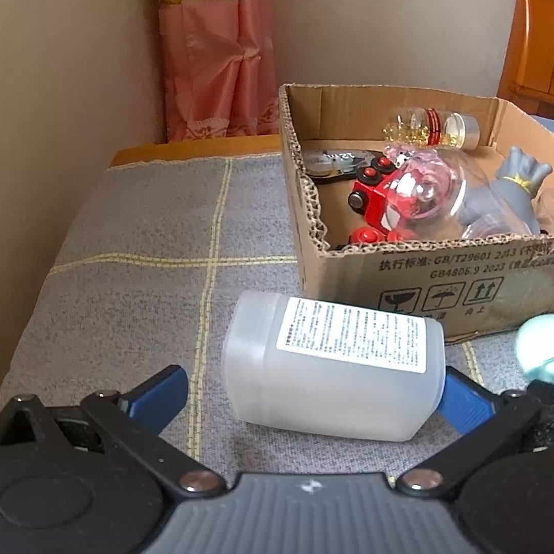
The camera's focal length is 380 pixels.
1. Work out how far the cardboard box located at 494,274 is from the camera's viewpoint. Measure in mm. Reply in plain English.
Measured from the camera, the cardboard box located at 494,274 is 172 mm away.
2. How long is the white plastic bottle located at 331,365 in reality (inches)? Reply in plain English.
The object referred to as the white plastic bottle located at 331,365 is roughly 3.0 in long.
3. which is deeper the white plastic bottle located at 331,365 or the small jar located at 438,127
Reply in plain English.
Of the white plastic bottle located at 331,365 and the small jar located at 438,127, the camera is farther from the small jar.
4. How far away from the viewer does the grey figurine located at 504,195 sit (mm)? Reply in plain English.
From the lens, the grey figurine located at 504,195 is about 229 mm away.
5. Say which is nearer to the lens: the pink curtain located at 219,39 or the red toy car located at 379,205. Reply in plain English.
Of the pink curtain located at 219,39 and the red toy car located at 379,205, nearest the camera position is the red toy car.
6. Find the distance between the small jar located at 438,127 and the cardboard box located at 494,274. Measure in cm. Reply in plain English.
The small jar located at 438,127 and the cardboard box located at 494,274 are 21.1 cm apart.
